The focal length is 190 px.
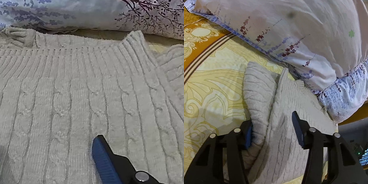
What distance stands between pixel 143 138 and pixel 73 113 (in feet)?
0.187

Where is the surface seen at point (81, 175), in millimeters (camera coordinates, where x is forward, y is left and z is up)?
(113, 5, -53)

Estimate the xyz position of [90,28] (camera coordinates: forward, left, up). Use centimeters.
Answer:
(22.7, -0.1, 7.9)

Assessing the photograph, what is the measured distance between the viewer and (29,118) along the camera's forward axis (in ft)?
0.454

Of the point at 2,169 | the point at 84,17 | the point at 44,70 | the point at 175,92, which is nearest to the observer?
the point at 2,169

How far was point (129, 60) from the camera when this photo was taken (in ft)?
0.629

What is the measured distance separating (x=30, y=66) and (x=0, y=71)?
0.032 m

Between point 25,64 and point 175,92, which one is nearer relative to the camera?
point 175,92

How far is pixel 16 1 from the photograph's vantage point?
0.630 feet

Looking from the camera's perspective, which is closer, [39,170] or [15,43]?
[39,170]

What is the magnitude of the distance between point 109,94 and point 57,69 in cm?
5.9

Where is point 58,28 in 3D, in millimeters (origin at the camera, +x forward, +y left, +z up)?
(223, 39, 79)

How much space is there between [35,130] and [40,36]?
0.127 metres

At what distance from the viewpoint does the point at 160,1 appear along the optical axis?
18.7 cm

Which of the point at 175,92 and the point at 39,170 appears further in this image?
the point at 175,92

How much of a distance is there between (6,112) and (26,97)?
0.022 metres

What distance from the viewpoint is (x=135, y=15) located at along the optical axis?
204 millimetres

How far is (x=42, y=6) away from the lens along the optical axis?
0.195 meters

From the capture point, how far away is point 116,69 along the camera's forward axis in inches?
7.22

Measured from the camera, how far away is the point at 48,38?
0.704 feet

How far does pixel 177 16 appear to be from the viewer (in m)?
0.199

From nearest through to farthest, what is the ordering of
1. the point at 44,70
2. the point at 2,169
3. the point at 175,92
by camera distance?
the point at 2,169 → the point at 175,92 → the point at 44,70

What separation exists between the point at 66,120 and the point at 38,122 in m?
0.021
